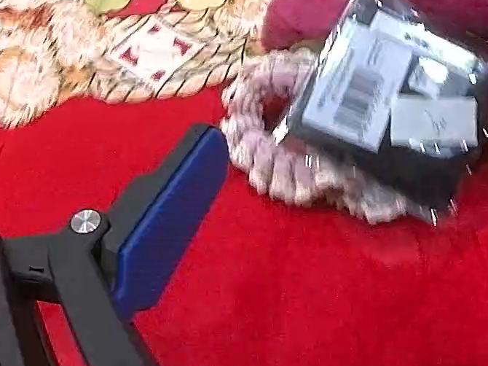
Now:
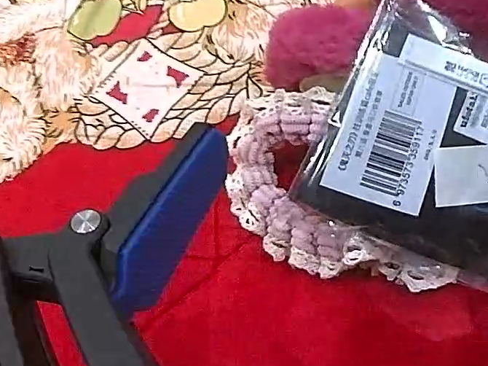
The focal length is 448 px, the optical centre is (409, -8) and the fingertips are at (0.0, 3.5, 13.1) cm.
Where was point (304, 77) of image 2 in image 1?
[294, 41]
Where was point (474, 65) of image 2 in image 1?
[427, 37]
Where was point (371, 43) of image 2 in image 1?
[348, 15]
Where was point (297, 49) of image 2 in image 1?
[290, 19]
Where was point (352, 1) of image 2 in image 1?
out of view
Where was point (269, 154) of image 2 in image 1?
[259, 105]
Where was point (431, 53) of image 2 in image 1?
[395, 26]
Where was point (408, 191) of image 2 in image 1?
[370, 129]
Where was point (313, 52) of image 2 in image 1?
[302, 21]
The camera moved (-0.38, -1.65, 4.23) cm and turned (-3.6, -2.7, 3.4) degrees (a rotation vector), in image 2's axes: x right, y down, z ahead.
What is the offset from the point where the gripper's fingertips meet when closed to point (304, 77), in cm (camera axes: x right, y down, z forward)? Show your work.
In image 1: (294, 41)
Lens distortion: small
Corrected for the turn = (294, 41) rotated by (3.6, 2.7, -3.4) degrees = (319, 18)
Disparity in y = 18 - 77 = -59 px
Pixels from centre = 18 - (-8) = 26 px
Depth = (focal length · move down - pixels from centre · move ahead) / disparity = (448 · (-1.65) - 26 · 4.23) / (-59) = (-739.2 - 109.98) / (-59) = -849.18 / (-59) = 14.4 cm
Right of the camera = (x - centre x) · depth / focal length = (304 - 409) · 14.4 / 448 = -3.4 cm
Down from the camera = (y - centre y) · depth / focal length = (77 - (-8)) · 14.4 / 448 = 2.7 cm
From the fingertips = (right, down, depth) - fingertips = (-3.4, 2.7, 14.4) - (0.0, 3.5, 13.1) = (-3.4, -0.8, 1.3) cm
Between the fingers? no
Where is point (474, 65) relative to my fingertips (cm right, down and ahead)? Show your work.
In image 1: (427, 37)
Lens distortion: small
Corrected for the turn = (427, 37) rotated by (3.6, 2.7, -3.4) degrees = (450, 7)
Disparity in y = 7 - 65 = -58 px
Pixels from centre = 7 - (-8) = 15 px
Depth = (focal length · move down - pixels from centre · move ahead) / disparity = (448 · (-1.65) - 15 · 4.23) / (-58) = (-739.2 - 63.45) / (-58) = -802.65 / (-58) = 13.8 cm
Right of the camera = (x - centre x) · depth / focal length = (474 - 409) · 13.8 / 448 = 2.0 cm
Down from the camera = (y - centre y) · depth / focal length = (65 - (-8)) · 13.8 / 448 = 2.2 cm
From the fingertips = (right, down, depth) - fingertips = (2.0, 2.2, 13.8) - (0.0, 3.5, 13.1) = (2.0, -1.3, 0.7) cm
Between the fingers? maybe
